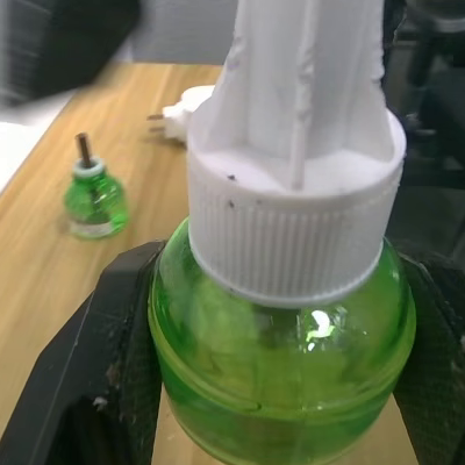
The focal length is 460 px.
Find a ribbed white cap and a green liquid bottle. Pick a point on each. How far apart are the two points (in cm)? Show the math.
Ribbed white cap: at (278, 208), depth ≈ 5.3 cm
Green liquid bottle: at (274, 388), depth ≈ 6.2 cm
Gap in the image plane ≈ 2.4 cm
Depth gap = 6.2 − 5.3 = 0.9 cm
Distance = √(gap in the image plane² + depth gap²) = √(2.4² + 0.9²) = 2.6 cm
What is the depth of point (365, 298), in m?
0.064
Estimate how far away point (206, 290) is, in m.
0.063
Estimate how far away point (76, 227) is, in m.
0.317
